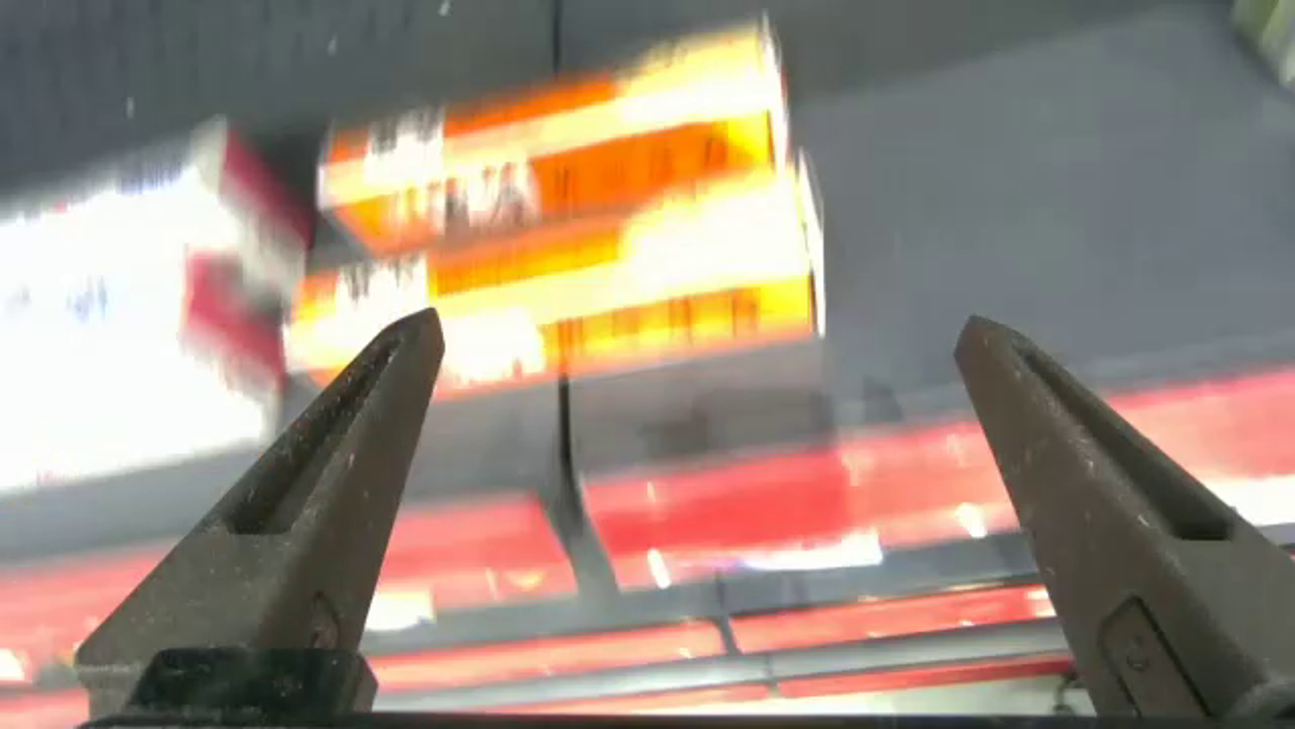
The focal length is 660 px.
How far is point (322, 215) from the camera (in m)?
0.34
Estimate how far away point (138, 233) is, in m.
0.26
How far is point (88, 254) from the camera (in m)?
0.26
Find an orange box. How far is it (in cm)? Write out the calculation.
Location: (680, 280)
Endpoints: (286, 341), (821, 247)
Span in the image = √((821 − 286)² + (341 − 247)²) = 543 px
Physical span ≈ 18.9 cm
Depth = focal length × physical span ÷ span in the image = 660 × 18.9 ÷ 543 = 23.0 cm
